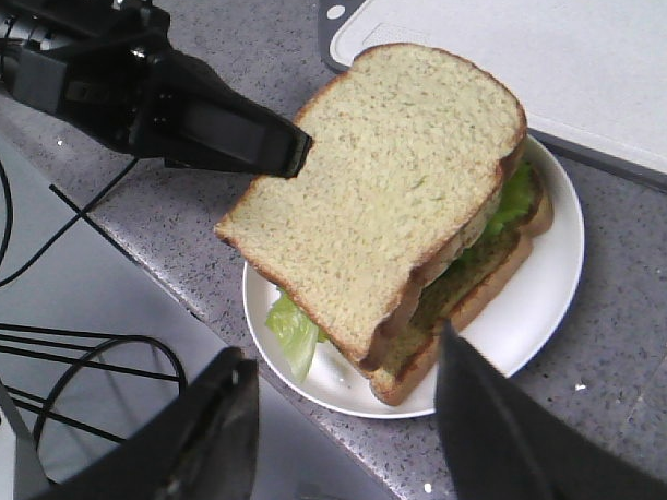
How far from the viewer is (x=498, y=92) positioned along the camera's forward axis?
0.823ft

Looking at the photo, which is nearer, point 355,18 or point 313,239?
point 313,239

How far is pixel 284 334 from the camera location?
10.92 inches

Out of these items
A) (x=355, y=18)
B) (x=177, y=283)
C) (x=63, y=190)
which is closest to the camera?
(x=177, y=283)

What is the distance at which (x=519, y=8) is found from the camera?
0.363m

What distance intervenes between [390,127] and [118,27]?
5.45 inches

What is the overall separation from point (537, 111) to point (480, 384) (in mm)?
262

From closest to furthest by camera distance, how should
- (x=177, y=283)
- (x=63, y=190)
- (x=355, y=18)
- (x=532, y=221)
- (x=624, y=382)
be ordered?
(x=624, y=382)
(x=532, y=221)
(x=177, y=283)
(x=355, y=18)
(x=63, y=190)

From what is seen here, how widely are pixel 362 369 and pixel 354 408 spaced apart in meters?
0.033

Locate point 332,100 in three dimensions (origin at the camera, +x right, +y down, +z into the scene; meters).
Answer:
(-0.001, -0.077, 0.277)

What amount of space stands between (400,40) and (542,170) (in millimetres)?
171

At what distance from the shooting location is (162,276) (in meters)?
0.373

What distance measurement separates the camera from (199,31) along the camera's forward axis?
0.520 meters

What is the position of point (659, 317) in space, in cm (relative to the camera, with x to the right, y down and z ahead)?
(14.4, 3.0, 24.1)

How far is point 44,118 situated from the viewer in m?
0.549

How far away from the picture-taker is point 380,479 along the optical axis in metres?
0.253

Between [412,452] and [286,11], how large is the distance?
39.0 centimetres

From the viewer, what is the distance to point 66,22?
9.61 inches

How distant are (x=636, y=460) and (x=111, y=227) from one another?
41.0 cm

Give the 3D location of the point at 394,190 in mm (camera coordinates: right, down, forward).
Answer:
(28, -27, 245)

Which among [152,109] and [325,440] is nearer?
[152,109]

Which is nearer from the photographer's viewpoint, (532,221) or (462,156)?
(462,156)

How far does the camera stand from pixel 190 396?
8.4 cm
